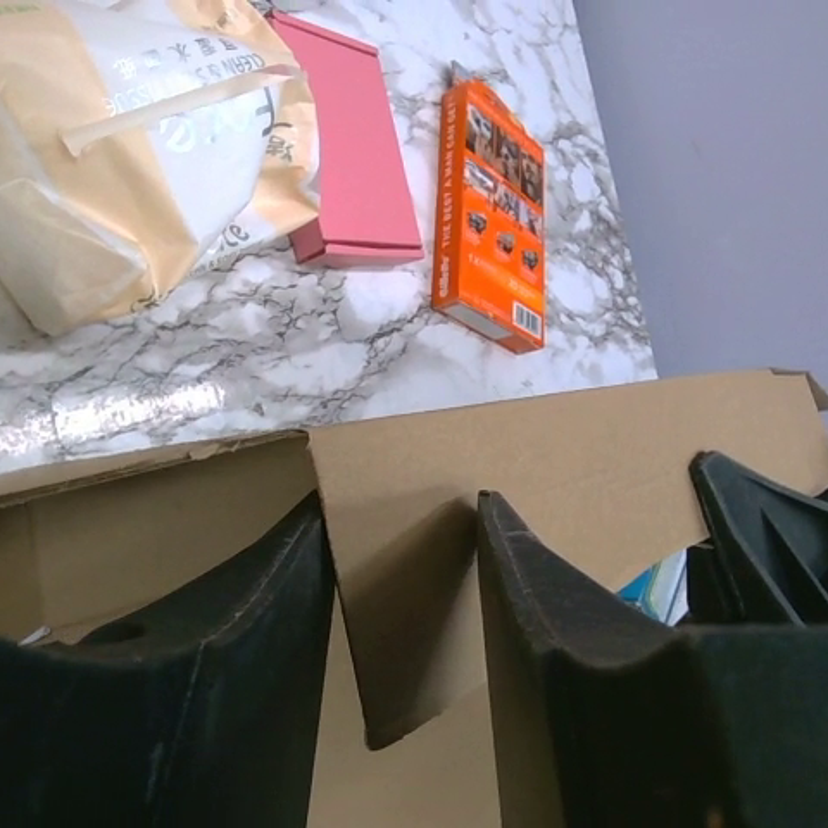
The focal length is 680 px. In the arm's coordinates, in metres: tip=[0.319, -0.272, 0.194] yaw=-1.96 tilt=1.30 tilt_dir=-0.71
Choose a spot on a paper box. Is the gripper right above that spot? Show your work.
Paper box: at (61, 547)
Spot straight below the gripper: (407, 507)
Error right in the picture ≈ -0.006 m
Error up in the picture ≈ 0.002 m
Picture right, in the arm's axes = (cos(yaw), sin(yaw)) = (cos(-1.96), sin(-1.96)) = (-0.379, -0.925)
Picture up, in the arm's axes = (-sin(yaw), cos(yaw)) = (0.925, -0.379)
Move = error right × picture right + error up × picture up = -0.006 × (-0.379, -0.925) + 0.002 × (0.925, -0.379) = (0.004, 0.005) m
Goal = tip + move = (0.319, -0.272) + (0.004, 0.005) = (0.323, -0.267) m
Length of the move = √(0.004² + 0.005²) = 0.006 m
Lined up (within 0.02 m)? 0.006 < 0.02, so yes
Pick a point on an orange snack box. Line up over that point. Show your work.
Orange snack box: at (490, 263)
Spot straight below the gripper: (407, 507)
Error right in the picture ≈ 0.229 m
Error up in the picture ≈ 0.209 m
Picture right, in the arm's axes = (cos(yaw), sin(yaw)) = (cos(-1.96), sin(-1.96)) = (-0.379, -0.925)
Picture up, in the arm's axes = (-sin(yaw), cos(yaw)) = (0.925, -0.379)
Move = error right × picture right + error up × picture up = 0.229 × (-0.379, -0.925) + 0.209 × (0.925, -0.379) = (0.107, -0.291) m
Goal = tip + move = (0.319, -0.272) + (0.107, -0.291) = (0.426, -0.563) m
Length of the move = √(0.107² + (-0.291)²) = 0.310 m
Lined up before moving (within 0.02 m)? 0.310 ≥ 0.02, so no
